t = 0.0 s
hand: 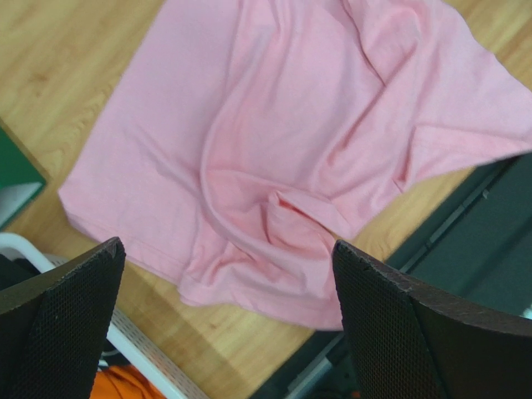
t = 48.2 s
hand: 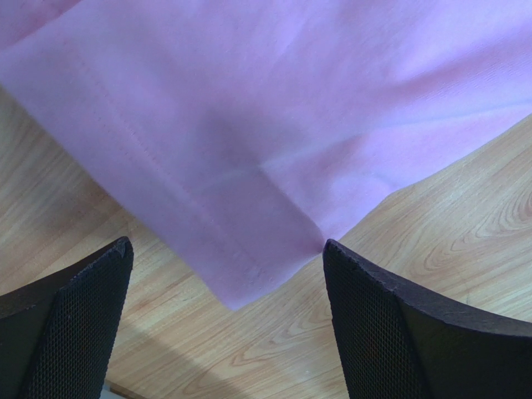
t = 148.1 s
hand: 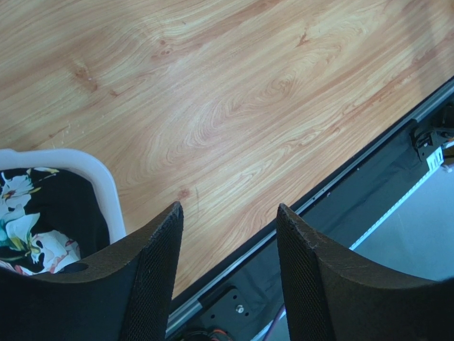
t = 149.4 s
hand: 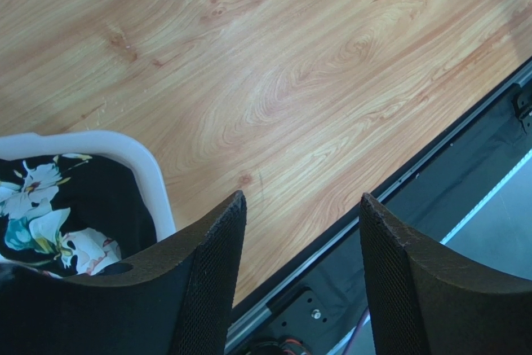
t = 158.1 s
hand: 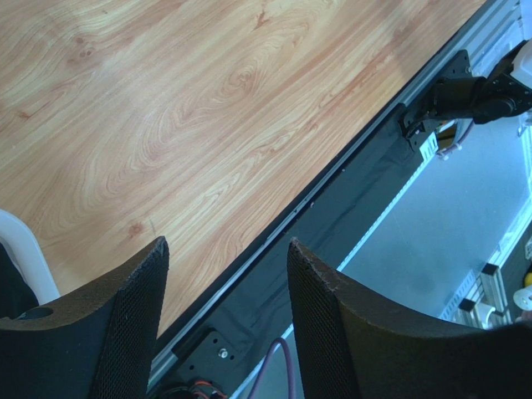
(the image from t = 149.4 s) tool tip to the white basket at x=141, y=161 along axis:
0.066 metres.
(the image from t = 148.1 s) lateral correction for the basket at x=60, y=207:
Left.
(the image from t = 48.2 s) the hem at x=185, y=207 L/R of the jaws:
Left.
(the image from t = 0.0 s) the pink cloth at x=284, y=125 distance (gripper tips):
0.300 metres.
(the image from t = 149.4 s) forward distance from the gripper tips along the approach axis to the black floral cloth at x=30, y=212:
0.011 metres.
